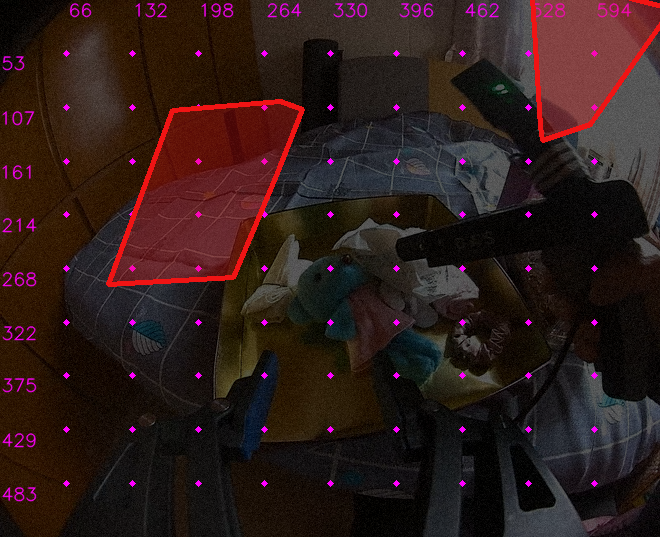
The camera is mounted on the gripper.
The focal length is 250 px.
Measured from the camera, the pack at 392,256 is 0.199 m away.
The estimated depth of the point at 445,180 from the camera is 0.491 m.
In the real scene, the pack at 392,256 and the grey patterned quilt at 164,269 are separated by 0.346 m, point to point.
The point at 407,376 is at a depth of 0.188 m.
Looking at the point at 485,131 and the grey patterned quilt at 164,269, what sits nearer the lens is the grey patterned quilt at 164,269.
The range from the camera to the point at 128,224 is 0.506 m.
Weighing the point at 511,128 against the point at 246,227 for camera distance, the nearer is the point at 511,128.
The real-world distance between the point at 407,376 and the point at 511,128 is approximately 0.185 m.
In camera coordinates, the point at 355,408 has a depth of 0.199 m.
